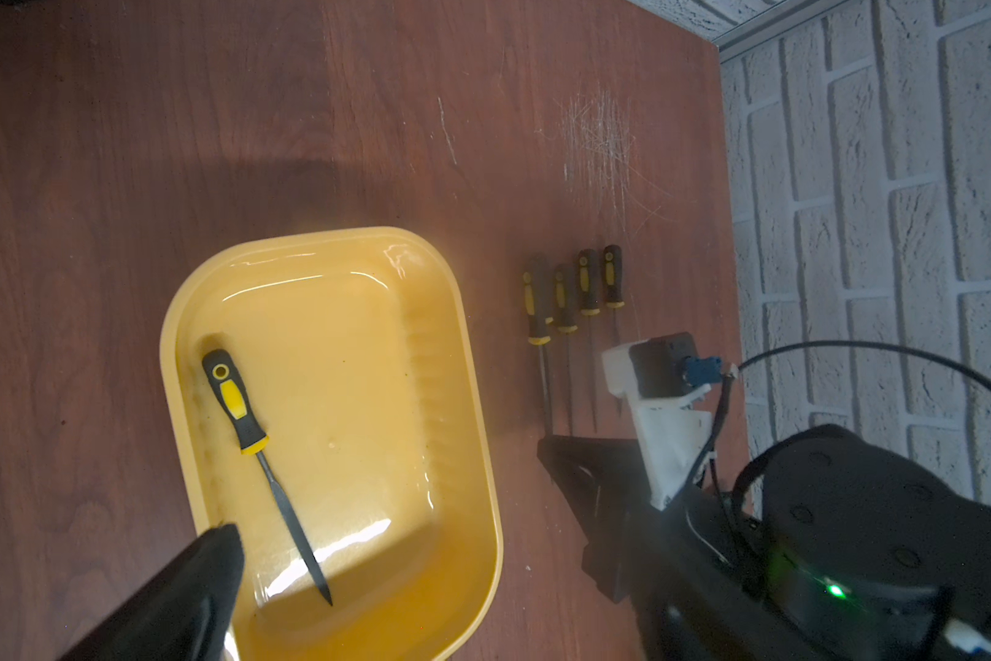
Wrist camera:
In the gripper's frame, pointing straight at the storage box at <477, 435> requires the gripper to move down.
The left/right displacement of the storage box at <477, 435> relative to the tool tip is 1.0 inches to the right.
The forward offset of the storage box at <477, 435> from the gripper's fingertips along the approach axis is 5.6 inches.
